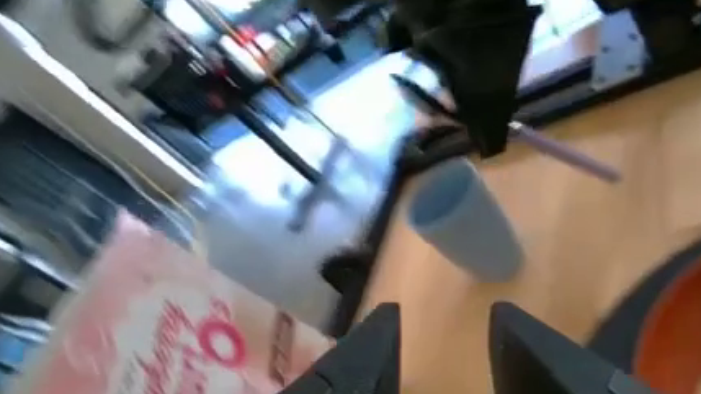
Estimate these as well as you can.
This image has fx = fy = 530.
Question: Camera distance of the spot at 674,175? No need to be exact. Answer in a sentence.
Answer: Relative to the camera, the spot at 674,175 sits at a depth of 0.43 m.

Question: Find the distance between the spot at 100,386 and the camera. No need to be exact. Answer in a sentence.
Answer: In this image, the depth of the spot at 100,386 is roughly 0.30 m.

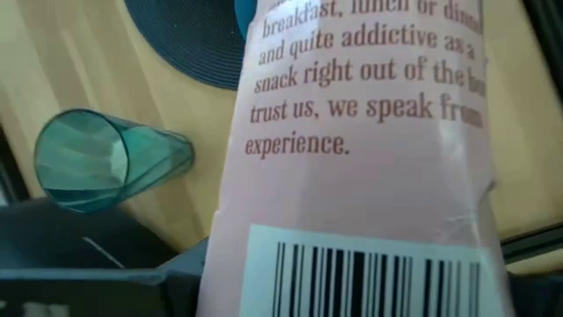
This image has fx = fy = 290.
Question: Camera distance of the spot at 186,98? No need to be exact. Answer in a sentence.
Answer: Relative to the camera, the spot at 186,98 sits at a depth of 0.39 m.

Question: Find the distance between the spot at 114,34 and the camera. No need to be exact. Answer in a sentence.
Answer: In this image, the depth of the spot at 114,34 is roughly 0.40 m.

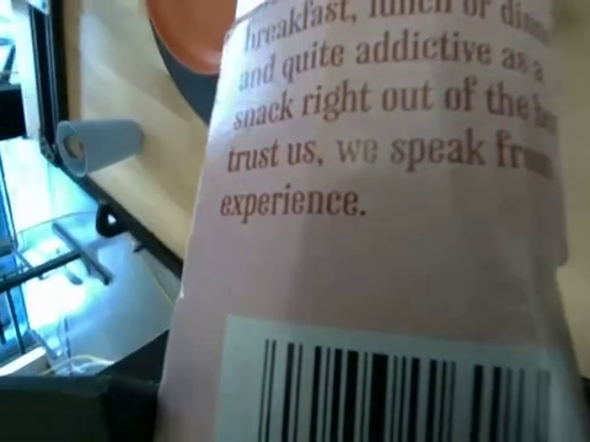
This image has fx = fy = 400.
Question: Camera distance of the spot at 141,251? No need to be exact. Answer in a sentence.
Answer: Relative to the camera, the spot at 141,251 sits at a depth of 2.50 m.

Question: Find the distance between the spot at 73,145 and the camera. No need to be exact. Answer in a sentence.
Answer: In this image, the depth of the spot at 73,145 is roughly 0.56 m.

